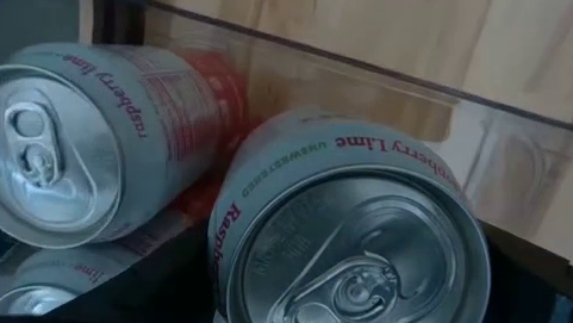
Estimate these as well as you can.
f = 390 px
### the depth at pixel 467,243, in cm?
8.2

### For this image, determine the depth of pixel 466,180. (Unit: cm)
21.6

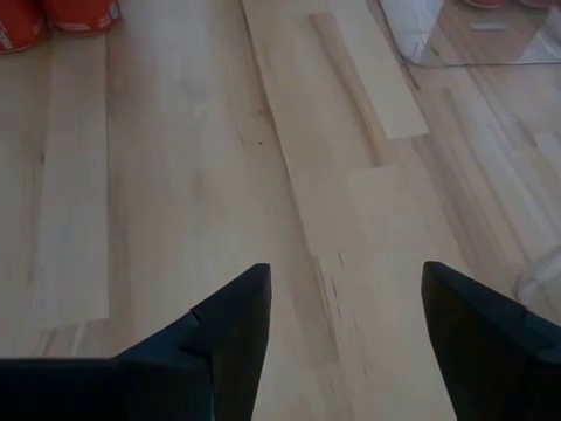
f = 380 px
### the depth at pixel 512,206, in cm?
30.2

### For this image, determine the depth of pixel 95,165. (Unit: cm)
30.8

